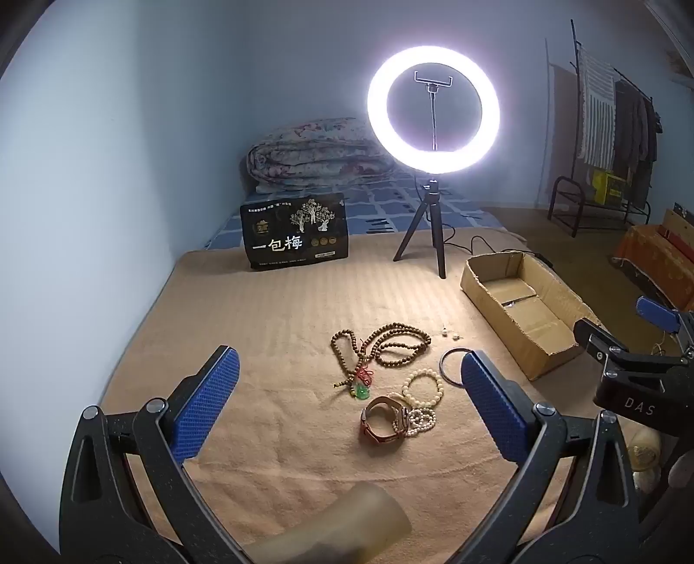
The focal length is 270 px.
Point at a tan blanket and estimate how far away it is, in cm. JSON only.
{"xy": [281, 313], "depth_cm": 47.5}
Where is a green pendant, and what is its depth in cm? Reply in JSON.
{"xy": [361, 391], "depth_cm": 32.9}
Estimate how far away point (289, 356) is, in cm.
38.9
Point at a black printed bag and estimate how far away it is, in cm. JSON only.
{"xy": [294, 234], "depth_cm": 58.5}
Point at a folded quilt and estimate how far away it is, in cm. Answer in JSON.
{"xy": [312, 152], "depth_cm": 114.1}
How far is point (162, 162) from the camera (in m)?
0.53
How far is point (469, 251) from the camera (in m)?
0.63
